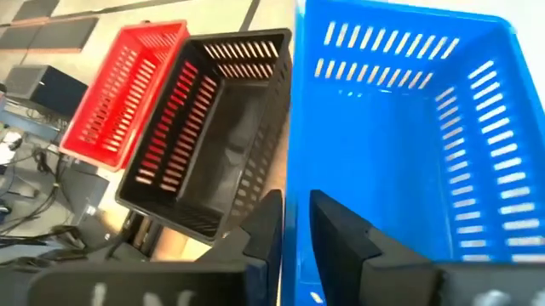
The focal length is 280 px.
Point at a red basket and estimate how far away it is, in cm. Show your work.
Location: (116, 106)
Opposite edges: (89, 163), (156, 23)
Size in the image = √((156 - 89)² + (163 - 23)²) = 155 px
Physical size ≈ 16.4 cm
Distance = focal length × physical size / size in the image = 280 × 16.4 / 155 = 29.6 cm
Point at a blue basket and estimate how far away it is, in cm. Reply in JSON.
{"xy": [417, 130], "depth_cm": 20.3}
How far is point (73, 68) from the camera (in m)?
2.414
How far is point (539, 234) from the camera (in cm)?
12.8
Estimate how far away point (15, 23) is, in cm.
356.8
